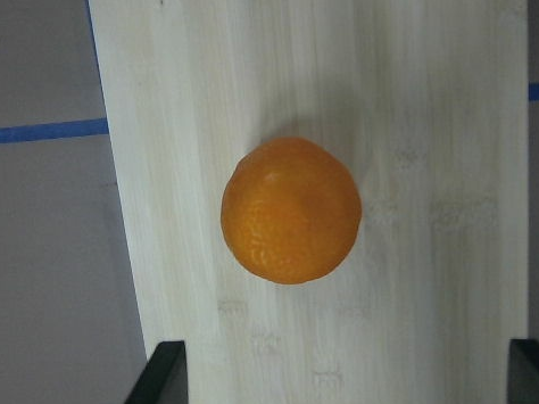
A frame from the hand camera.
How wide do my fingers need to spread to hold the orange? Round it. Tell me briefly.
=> Maybe 7 cm.
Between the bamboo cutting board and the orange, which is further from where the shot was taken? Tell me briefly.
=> the bamboo cutting board
